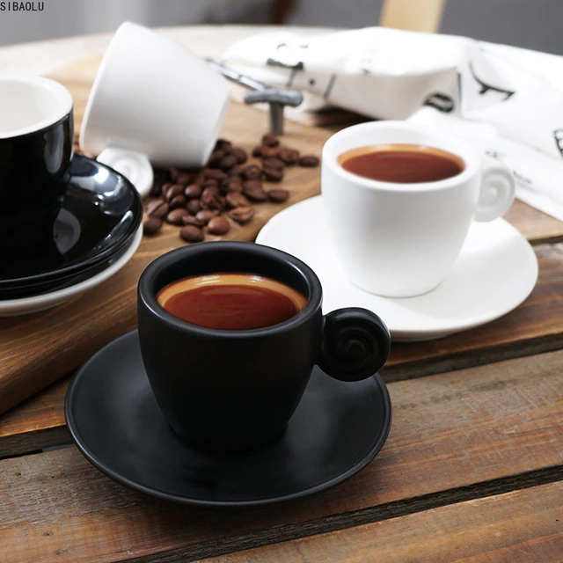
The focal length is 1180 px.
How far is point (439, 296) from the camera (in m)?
0.526
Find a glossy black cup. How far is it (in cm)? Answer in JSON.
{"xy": [247, 361], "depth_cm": 38.8}
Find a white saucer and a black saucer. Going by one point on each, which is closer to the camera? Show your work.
White saucer: at (433, 312), depth ≈ 51.1 cm
Black saucer: at (221, 478), depth ≈ 40.5 cm
Comparison: 40.5 < 51.1
Closer: black saucer
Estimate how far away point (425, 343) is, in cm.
50.7
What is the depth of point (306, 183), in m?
0.645
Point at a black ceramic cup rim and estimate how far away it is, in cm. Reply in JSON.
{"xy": [230, 246], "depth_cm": 42.2}
